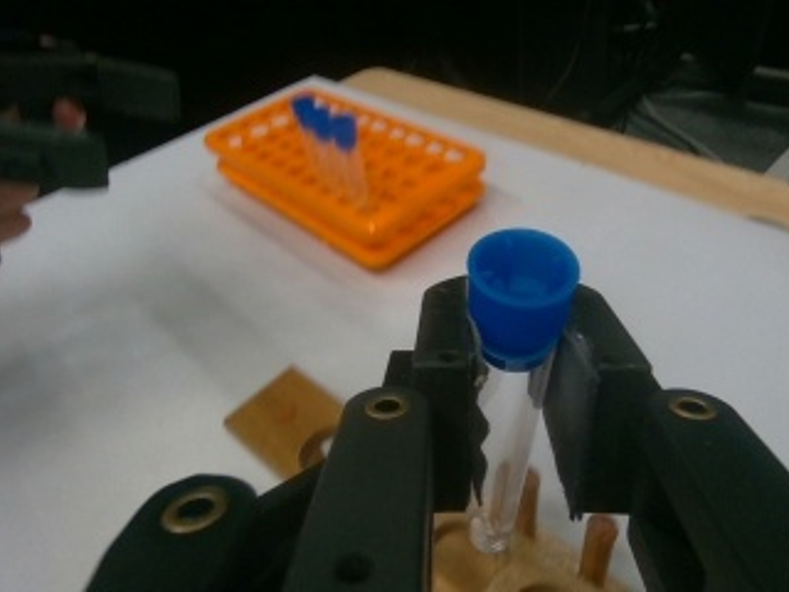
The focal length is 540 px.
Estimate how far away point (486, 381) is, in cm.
8.9
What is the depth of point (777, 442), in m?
0.267
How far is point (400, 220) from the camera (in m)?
0.368
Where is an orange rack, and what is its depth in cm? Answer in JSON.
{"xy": [422, 166], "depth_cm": 40.3}
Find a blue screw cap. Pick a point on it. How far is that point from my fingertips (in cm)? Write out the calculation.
Where the fingertips would meet: pixel (497, 336), depth ≈ 11.2 cm
Blue screw cap: pixel (523, 265), depth ≈ 8.0 cm
Forward = object depth − fingertip depth = 8.0 − 11.2 = -3.2 cm
Right of the fingertips ≈ 0.1 cm
Down from the fingertips ≈ -1.3 cm
Total distance = √(forward² + right² + down²) = √((-3.2)² + 0.1² + (-1.3)²) = 3.5 cm
